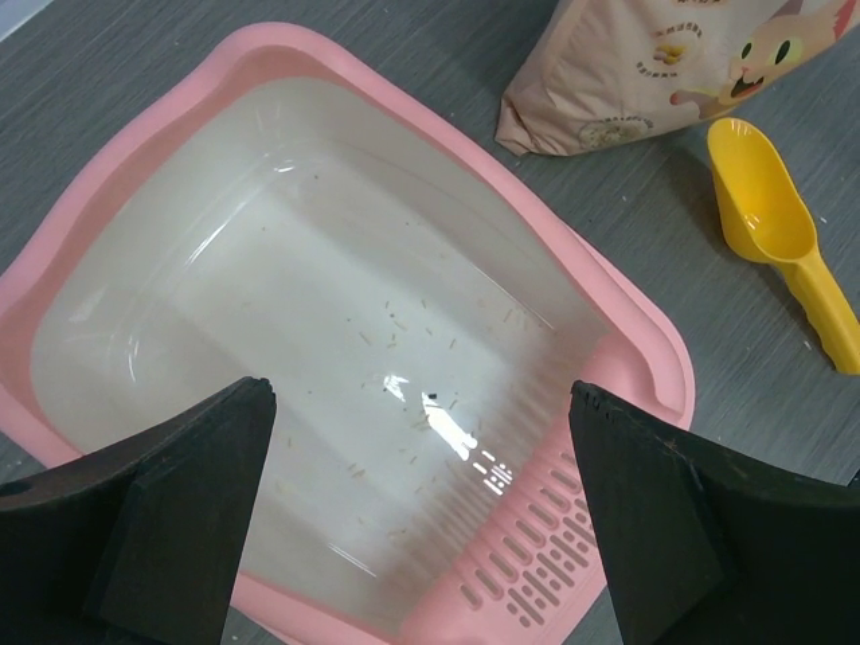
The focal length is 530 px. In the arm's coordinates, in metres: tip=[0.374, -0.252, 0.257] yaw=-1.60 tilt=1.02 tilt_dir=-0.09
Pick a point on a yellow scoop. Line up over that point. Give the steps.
Yellow scoop: at (769, 227)
Spot straight below the gripper: (389, 396)
Error right in the picture ≈ 0.298 m
Error up in the picture ≈ 0.132 m
Picture right, in the arm's axes = (cos(yaw), sin(yaw)) = (cos(-1.60), sin(-1.60)) = (-0.029, -1.000)
Picture up, in the arm's axes = (-sin(yaw), cos(yaw)) = (1.000, -0.029)
Move = error right * picture right + error up * picture up = 0.298 * (-0.029, -1.000) + 0.132 * (1.000, -0.029) = (0.123, -0.302) m
Target = tip + move = (0.374, -0.252) + (0.123, -0.302) = (0.497, -0.554) m
Length of the move = sqrt(0.123^2 + (-0.302)^2) = 0.326 m
Already lined up (within 0.02 m)? 0.326 >= 0.02, so no
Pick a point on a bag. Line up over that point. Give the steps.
Bag: at (620, 70)
Spot straight below the gripper: (389, 396)
Error right in the picture ≈ 0.134 m
Error up in the picture ≈ 0.196 m
Picture right, in the arm's axes = (cos(yaw), sin(yaw)) = (cos(-1.60), sin(-1.60)) = (-0.029, -1.000)
Picture up, in the arm's axes = (-sin(yaw), cos(yaw)) = (1.000, -0.029)
Move = error right * picture right + error up * picture up = 0.134 * (-0.029, -1.000) + 0.196 * (1.000, -0.029) = (0.192, -0.140) m
Target = tip + move = (0.374, -0.252) + (0.192, -0.140) = (0.566, -0.392) m
Length of the move = sqrt(0.192^2 + (-0.140)^2) = 0.238 m
Already lined up (within 0.02 m)? 0.238 >= 0.02, so no
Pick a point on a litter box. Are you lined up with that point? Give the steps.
Litter box: at (288, 225)
Spot straight below the gripper: (389, 396)
Error right in the picture ≈ -0.076 m
Error up in the picture ≈ 0.126 m
Picture right, in the arm's axes = (cos(yaw), sin(yaw)) = (cos(-1.60), sin(-1.60)) = (-0.029, -1.000)
Picture up, in the arm's axes = (-sin(yaw), cos(yaw)) = (1.000, -0.029)
Move = error right * picture right + error up * picture up = -0.076 * (-0.029, -1.000) + 0.126 * (1.000, -0.029) = (0.128, 0.072) m
Target = tip + move = (0.374, -0.252) + (0.128, 0.072) = (0.502, -0.180) m
Length of the move = sqrt(0.128^2 + 0.072^2) = 0.147 m
Lined up (within 0.02 m)? 0.147 >= 0.02, so no
